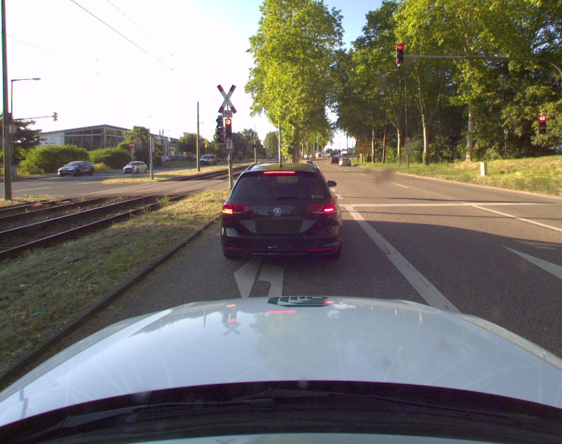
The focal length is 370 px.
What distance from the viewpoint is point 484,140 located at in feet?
117

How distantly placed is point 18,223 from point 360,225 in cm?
919

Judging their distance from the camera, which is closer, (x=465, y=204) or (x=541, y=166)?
(x=465, y=204)

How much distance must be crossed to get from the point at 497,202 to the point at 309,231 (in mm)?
9627

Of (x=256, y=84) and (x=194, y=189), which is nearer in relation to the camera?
(x=194, y=189)

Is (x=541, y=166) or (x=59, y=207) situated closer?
(x=59, y=207)

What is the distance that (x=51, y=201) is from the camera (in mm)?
15671

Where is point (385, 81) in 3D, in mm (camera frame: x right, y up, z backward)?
(13492, 17634, -44570)

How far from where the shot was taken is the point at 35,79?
36815mm

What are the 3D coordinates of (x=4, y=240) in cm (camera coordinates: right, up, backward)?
(-583, -33, -820)

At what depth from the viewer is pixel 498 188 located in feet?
54.9

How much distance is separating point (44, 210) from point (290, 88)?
26.8 m

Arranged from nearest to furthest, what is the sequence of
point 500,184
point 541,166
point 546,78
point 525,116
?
point 500,184
point 541,166
point 525,116
point 546,78

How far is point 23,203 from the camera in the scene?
14.5 meters

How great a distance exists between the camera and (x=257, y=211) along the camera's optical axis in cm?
500

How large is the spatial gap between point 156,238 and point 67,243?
4.96 ft

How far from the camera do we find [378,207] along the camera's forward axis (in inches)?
442

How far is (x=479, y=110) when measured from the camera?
2992 centimetres

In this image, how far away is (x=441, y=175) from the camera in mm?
24216

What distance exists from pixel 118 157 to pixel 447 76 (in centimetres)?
5298

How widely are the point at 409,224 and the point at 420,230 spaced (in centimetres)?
65

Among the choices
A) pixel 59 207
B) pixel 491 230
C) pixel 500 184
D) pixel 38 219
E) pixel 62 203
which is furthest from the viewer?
pixel 500 184

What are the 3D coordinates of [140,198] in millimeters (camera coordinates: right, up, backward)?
(-5486, 955, -14751)
